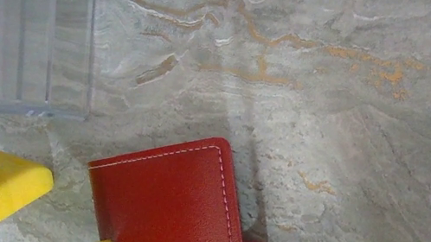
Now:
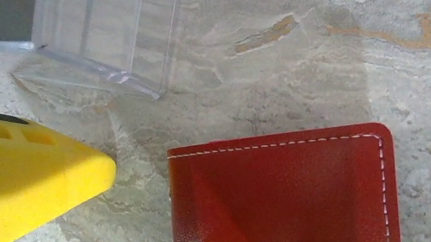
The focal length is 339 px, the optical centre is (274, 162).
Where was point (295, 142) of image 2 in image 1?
[168, 153]
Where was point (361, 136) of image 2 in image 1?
[208, 147]
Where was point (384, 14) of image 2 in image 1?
[234, 55]
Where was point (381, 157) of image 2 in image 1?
[220, 162]
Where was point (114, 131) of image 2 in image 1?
[53, 147]
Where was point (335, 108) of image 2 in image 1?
[206, 126]
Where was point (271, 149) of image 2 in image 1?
[153, 160]
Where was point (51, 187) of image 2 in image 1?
[0, 195]
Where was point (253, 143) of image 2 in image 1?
[142, 155]
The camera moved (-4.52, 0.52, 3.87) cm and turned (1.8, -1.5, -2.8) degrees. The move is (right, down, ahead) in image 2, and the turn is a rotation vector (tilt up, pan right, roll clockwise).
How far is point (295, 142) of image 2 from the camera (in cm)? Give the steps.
Same point in image 1: (168, 153)
Lens distortion: small
Corrected for the turn = (168, 153) rotated by (-1.8, 1.5, 2.8) degrees = (178, 159)
Parallax in x = 178 - 295 = -117 px
Pixels from centre = 178 - 274 = -96 px
Depth = (focal length · move right - pixels from centre · move ahead) / parallax = (339 · (-4.52) - (-96) · 3.87) / (-117) = (-1532.28 - (-371.52)) / (-117) = -1160.76 / (-117) = 9.9 cm
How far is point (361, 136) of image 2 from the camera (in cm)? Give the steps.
Same point in image 1: (208, 147)
Lens distortion: small
Corrected for the turn = (208, 147) rotated by (-1.8, 1.5, 2.8) degrees = (218, 155)
Parallax in x = 218 - 361 = -143 px
Pixels from centre = 218 - 274 = -56 px
Depth = (focal length · move right - pixels from centre · move ahead) / parallax = (339 · (-4.52) - (-56) · 3.87) / (-143) = (-1532.28 - (-216.72)) / (-143) = -1315.56 / (-143) = 9.2 cm
